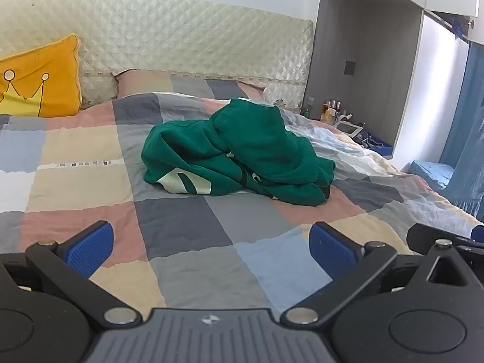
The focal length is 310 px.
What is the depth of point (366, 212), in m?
0.73
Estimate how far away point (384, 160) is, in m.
1.07
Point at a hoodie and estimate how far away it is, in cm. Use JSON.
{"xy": [239, 152], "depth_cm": 80.8}
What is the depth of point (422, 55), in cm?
142.9
